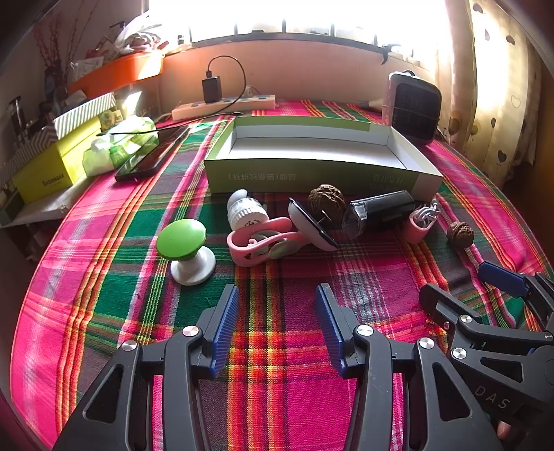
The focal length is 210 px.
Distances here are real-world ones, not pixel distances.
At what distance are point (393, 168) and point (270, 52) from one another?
544 mm

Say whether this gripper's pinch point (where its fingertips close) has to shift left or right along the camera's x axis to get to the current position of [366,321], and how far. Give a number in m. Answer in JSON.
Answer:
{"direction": "right", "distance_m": 0.054}

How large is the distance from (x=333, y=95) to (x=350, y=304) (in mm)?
626

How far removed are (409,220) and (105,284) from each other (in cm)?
24.9

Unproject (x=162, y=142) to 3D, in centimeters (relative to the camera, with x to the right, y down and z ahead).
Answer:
(-19.0, -15.5, 29.3)

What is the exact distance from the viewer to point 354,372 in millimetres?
62

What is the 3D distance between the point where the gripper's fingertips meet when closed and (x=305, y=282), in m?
0.019

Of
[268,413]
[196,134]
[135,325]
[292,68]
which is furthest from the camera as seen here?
[292,68]

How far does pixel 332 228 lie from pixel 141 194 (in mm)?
208

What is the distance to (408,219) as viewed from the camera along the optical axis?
0.151 m

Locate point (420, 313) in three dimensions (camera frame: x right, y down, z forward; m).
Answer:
(0.095, 0.052, 0.111)

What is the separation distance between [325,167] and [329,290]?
0.362 ft

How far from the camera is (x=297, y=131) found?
0.282 meters

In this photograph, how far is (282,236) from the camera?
13.5cm

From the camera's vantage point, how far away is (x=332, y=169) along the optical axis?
173mm

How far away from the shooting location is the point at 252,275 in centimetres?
13.6

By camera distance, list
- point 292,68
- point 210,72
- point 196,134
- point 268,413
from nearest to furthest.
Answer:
1. point 268,413
2. point 196,134
3. point 210,72
4. point 292,68

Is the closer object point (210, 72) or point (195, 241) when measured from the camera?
point (195, 241)

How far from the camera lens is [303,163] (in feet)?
0.557

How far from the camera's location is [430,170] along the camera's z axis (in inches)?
7.33

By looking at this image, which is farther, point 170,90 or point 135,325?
point 170,90

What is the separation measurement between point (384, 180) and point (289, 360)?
0.169 m

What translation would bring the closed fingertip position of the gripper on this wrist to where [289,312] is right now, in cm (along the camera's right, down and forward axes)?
(0.8, 1.0, -1.2)

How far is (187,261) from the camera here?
0.129 metres

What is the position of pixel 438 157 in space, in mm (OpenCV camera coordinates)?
(303, -146, 294)

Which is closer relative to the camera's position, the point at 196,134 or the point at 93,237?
the point at 93,237

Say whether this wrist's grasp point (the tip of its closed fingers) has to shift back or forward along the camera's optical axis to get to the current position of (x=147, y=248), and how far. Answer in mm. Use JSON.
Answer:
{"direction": "forward", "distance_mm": 21}
